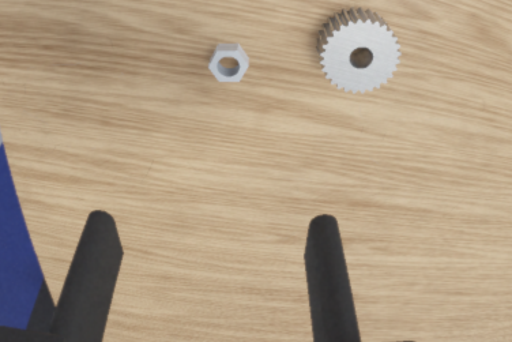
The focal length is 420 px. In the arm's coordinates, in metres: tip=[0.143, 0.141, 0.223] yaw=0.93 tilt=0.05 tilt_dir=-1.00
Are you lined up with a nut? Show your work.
Nut: pixel (224, 71)
Going straight down, the gripper lands at: (231, 52)
Offset right in the picture ≈ -0.004 m
Offset up in the picture ≈ -0.009 m
Picture right, in the arm's axes = (cos(yaw), sin(yaw)) = (cos(0.93), sin(0.93)) = (0.598, 0.802)
Picture up, in the arm's axes = (-sin(yaw), cos(yaw)) = (-0.802, 0.598)
Move = offset right × picture right + offset up × picture up = -0.004 × (0.598, 0.802) + (-0.009) × (-0.802, 0.598) = (0.005, -0.009) m
Goal = tip + move = (0.143, 0.141) + (0.005, -0.009) = (0.148, 0.132) m
Length of the move = √(0.005² + (-0.009)²) = 0.010 m
Lined up (within 0.02 m)? 0.010 < 0.02, so yes
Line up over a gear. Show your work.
Gear: pixel (362, 61)
Going straight down, the gripper lands at: (231, 52)
Offset right in the picture ≈ 0.072 m
Offset up in the picture ≈ 0.004 m
Picture right, in the arm's axes = (cos(yaw), sin(yaw)) = (cos(0.93), sin(0.93)) = (0.598, 0.802)
Picture up, in the arm's axes = (-sin(yaw), cos(yaw)) = (-0.802, 0.598)
Move = offset right × picture right + offset up × picture up = 0.072 × (0.598, 0.802) + 0.004 × (-0.802, 0.598) = (0.040, 0.060) m
Goal = tip + move = (0.143, 0.141) + (0.040, 0.060) = (0.183, 0.201) m
Length of the move = √(0.040² + 0.060²) = 0.072 m
Lined up before the move (within 0.02 m)? 0.072 ≥ 0.02, so no
